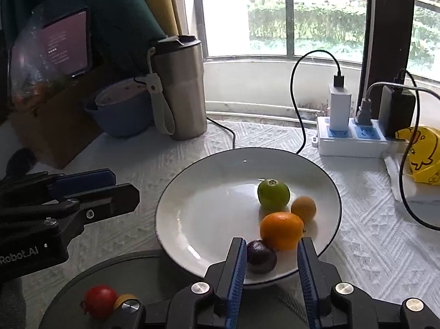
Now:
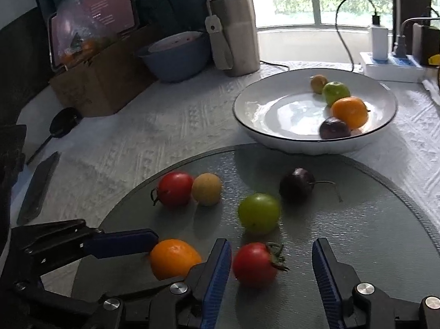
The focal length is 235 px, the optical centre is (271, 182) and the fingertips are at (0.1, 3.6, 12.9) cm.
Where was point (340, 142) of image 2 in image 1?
[257, 285]
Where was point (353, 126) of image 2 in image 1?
[282, 250]
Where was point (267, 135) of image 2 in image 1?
[180, 266]
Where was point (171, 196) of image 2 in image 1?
[97, 311]
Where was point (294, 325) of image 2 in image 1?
out of view
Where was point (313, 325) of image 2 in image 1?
out of view
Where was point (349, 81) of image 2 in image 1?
[293, 171]
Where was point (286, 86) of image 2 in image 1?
[223, 172]
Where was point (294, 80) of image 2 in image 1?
[232, 163]
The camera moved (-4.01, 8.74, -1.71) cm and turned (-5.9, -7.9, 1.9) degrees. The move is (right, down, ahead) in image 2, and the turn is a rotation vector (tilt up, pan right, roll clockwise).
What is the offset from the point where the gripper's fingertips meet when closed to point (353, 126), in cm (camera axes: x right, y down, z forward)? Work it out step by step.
Same point in image 1: (282, 250)
Lens distortion: small
With the camera's turn undone = (282, 250) rotated by (5.9, 7.9, -1.9) degrees = (316, 224)
Parallax in y = 224 − 126 = 98 px
Pixels from centre = 224 − 182 = 42 px
Depth = (focal length × move down − pixels from centre × move ahead) ÷ parallax = (235 × 8.74 − 42 × (-1.71)) ÷ 98 = (2053.9 − (-71.82)) ÷ 98 = 2125.72 ÷ 98 = 21.7 cm
Right of the camera ≈ 8.0 cm
Down from the camera ≈ -5.5 cm
From the fingertips = (right, down, depth) − fingertips = (8.0, -5.5, 21.7) − (0.1, 3.6, 12.9) = (7.9, -9.1, 8.8) cm
Between the fingers? no
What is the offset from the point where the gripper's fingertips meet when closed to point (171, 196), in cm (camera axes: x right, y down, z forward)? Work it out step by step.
Same point in image 1: (97, 311)
Lens distortion: too large to triangulate
Depth by eye ≈ 18.1 cm
Right of the camera ≈ -8.2 cm
Down from the camera ≈ 1.2 cm
From the fingertips = (right, down, depth) − fingertips = (-8.2, 1.2, 18.1) − (0.1, 3.6, 12.9) = (-8.3, -2.4, 5.2) cm
Between the fingers? no
